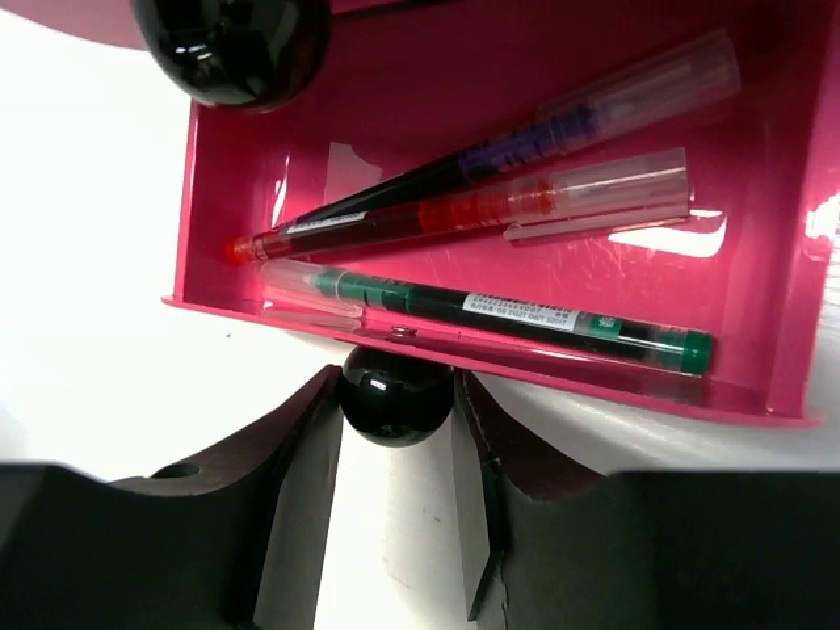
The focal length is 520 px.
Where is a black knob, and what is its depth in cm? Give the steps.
Pixel: (395, 397)
Edge pixels: (384, 445), (403, 356)
Apparent span = sqrt((403 - 384)^2 + (445 - 356)^2) = 91 px
Real span ≈ 2.3 cm
Distance from the camera = focal length * real span / apparent span = 520 * 2.3 / 91 = 13.1 cm
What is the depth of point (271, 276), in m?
0.178
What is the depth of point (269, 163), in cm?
18.9
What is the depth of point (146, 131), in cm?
27.0
